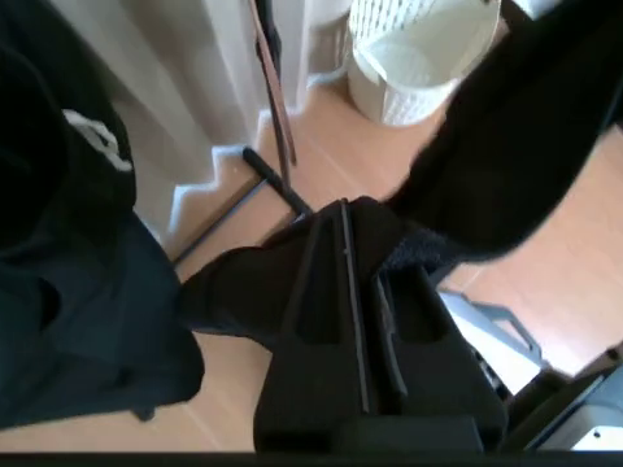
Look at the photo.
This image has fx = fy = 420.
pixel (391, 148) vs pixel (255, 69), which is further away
Given pixel (391, 148) and pixel (255, 69), the farther one from the lens is pixel (391, 148).
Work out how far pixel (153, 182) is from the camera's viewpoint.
In camera coordinates, pixel (153, 182) has a depth of 1.16 meters.
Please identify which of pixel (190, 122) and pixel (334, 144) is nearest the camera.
Looking at pixel (190, 122) and pixel (334, 144), the camera sits closer to pixel (190, 122).
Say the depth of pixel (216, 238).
Measured from the camera, pixel (216, 238) is 1.34 meters away.
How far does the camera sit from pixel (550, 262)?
The estimated depth of pixel (550, 262) from the camera is 1.32 meters.
